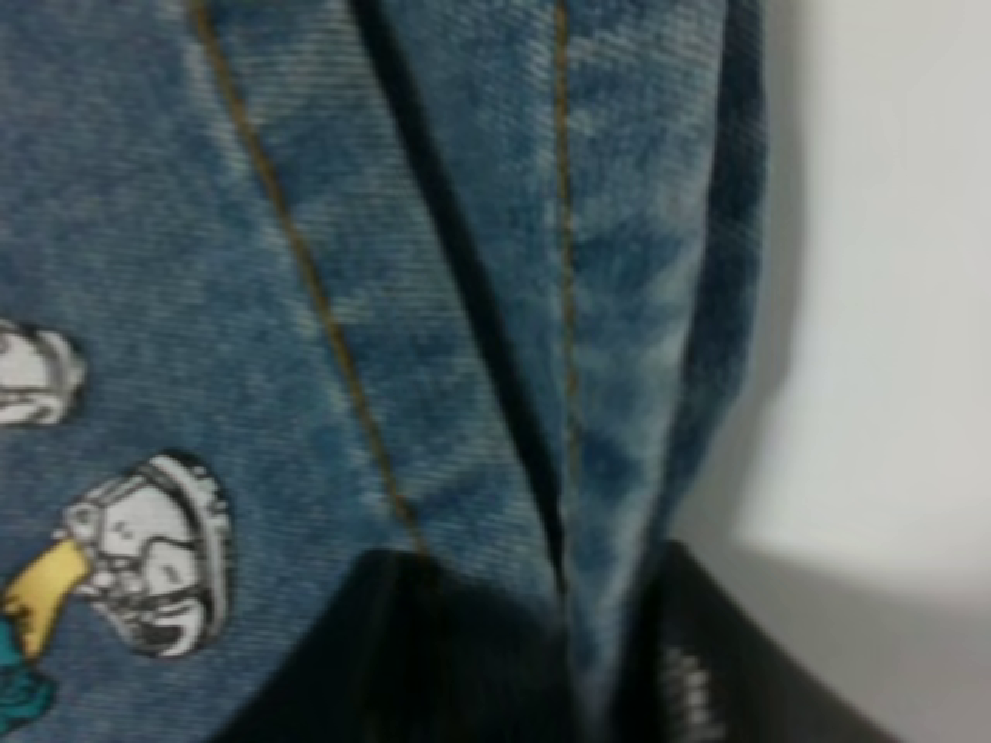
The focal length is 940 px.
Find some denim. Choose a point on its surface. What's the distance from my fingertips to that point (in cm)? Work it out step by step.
Where the fingertips would meet: at (518, 609), depth ≈ 12.0 cm
Denim: at (408, 262), depth ≈ 11.4 cm
Ahead = object depth - fingertip depth = 11.4 - 12.0 = -0.6 cm
Right of the fingertips ≈ -1.4 cm
Down from the fingertips ≈ -4.3 cm
Distance = sqrt(ahead^2 + right^2 + down^2) = sqrt((-0.6)^2 + (-1.4)^2 + (-4.3)^2) = 4.6 cm
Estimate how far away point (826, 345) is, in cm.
11.0
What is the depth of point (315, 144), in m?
0.11
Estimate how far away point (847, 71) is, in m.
0.10
